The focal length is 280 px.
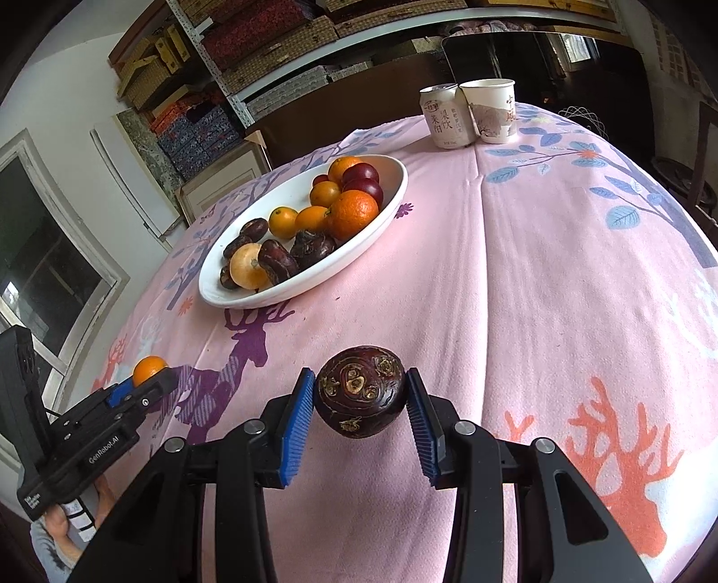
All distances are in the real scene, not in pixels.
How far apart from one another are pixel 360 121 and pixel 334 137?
13.0 centimetres

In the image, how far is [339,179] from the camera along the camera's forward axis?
295 millimetres

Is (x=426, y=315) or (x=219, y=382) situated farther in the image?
(x=219, y=382)

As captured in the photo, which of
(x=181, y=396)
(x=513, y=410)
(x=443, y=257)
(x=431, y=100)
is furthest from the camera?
(x=431, y=100)

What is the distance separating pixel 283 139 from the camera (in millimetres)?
1030

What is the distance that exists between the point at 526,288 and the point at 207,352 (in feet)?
0.892

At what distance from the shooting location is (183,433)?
0.185 meters

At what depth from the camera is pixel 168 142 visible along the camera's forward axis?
1094 millimetres

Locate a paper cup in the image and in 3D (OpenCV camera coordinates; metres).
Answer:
(492, 110), at (0.158, -0.236, 0.244)

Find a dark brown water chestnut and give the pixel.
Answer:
[360,390]

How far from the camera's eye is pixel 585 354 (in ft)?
0.347

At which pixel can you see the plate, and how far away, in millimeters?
(287, 191), 366 millimeters

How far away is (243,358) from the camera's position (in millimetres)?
212

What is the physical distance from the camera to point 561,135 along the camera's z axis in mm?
228

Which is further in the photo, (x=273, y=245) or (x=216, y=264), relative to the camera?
(x=216, y=264)

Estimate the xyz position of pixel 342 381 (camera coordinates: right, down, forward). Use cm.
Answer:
(-0.7, 3.0, 10.9)

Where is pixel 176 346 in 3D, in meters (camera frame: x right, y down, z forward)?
(-0.219, 0.049, 0.273)

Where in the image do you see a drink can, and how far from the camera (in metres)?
(444, 117), 0.281 metres

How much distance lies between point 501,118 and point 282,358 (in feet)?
1.169

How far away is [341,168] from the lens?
29.2cm

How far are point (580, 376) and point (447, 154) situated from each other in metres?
0.310
